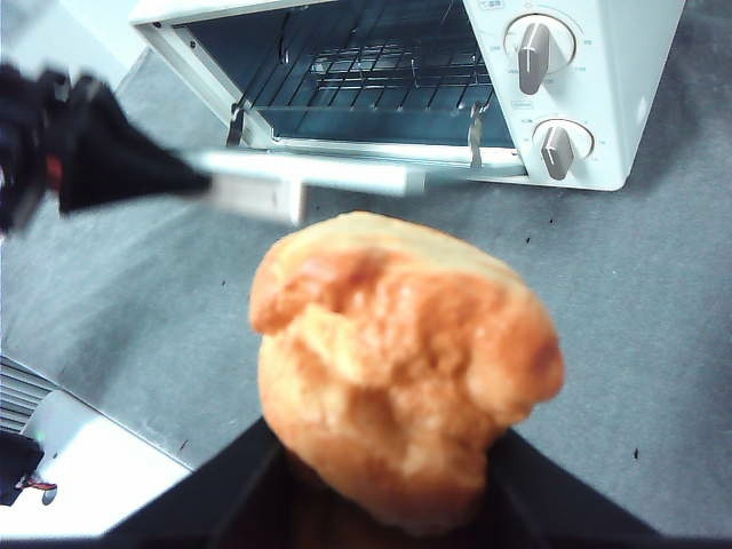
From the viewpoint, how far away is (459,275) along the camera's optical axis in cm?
8.2

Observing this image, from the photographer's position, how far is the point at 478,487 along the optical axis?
0.080 m

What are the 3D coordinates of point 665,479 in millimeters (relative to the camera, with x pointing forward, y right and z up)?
(282, 158, -113)

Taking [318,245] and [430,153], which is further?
[430,153]

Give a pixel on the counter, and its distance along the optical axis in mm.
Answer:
(641, 297), 334 mm

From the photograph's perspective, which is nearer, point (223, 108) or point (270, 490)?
point (270, 490)

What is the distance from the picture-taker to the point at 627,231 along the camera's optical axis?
35.9cm

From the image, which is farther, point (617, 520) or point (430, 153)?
point (430, 153)

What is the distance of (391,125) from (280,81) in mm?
138

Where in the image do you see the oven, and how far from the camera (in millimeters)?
(618, 103), 287 millimeters

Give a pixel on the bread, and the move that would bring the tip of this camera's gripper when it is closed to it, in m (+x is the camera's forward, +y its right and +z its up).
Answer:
[400,366], offset (-0.047, 0.003, 0.016)

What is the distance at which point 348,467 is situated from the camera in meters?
0.074

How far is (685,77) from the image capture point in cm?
39.7

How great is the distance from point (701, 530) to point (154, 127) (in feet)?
2.518

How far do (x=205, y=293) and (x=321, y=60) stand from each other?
276 mm

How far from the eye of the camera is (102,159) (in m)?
0.327

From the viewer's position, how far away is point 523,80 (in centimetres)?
27.0

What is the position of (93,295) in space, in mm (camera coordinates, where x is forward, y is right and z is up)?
(612, -333, -27)

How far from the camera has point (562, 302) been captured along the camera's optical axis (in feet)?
1.168

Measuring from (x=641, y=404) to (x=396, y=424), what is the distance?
0.920ft
